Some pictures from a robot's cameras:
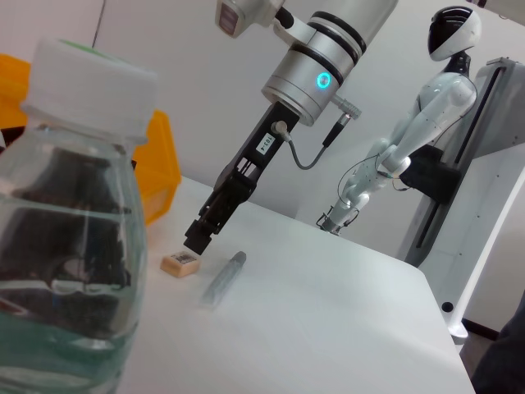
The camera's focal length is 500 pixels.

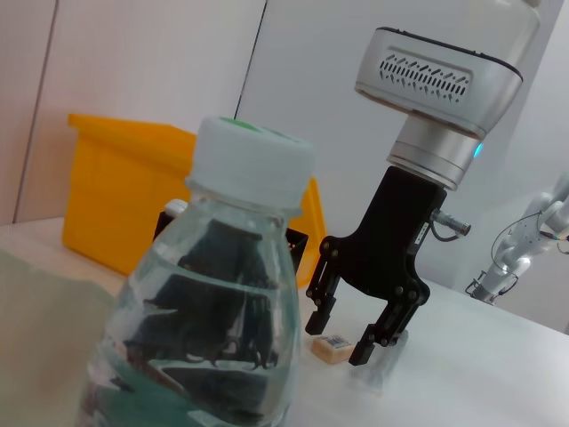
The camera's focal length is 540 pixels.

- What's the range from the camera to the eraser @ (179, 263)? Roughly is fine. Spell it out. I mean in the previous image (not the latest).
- four hundred forty-four millimetres
